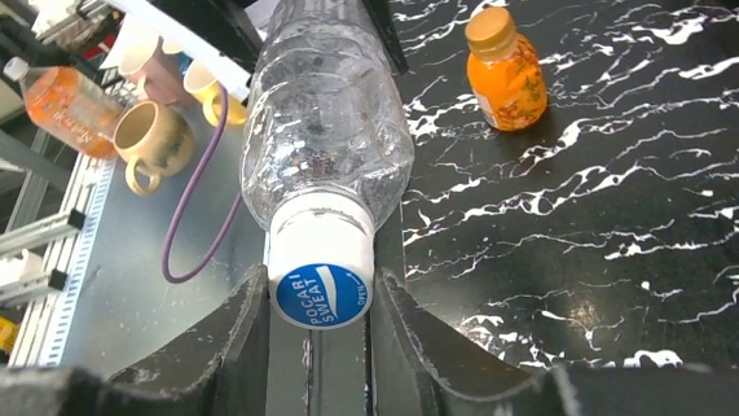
If the image were spun half a turn in its own plane, would the white bottle cap at (320,259) lie to the left or right of the mug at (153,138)?
Answer:
left
From the viewpoint of someone looking back toward the camera, is the mug on their left or right?
Answer:
right
Would you advise leaving a bigger empty area for the mug than for the white bottle cap at (320,259) on a desk?
Answer:
yes
Which of the white bottle cap at (320,259) or the mug leaves more empty space between itself and the bottom of the image?
Answer:
the mug
Which should you avoid if you want the larger object, the mug or the white bottle cap at (320,259)?
Answer:
the white bottle cap
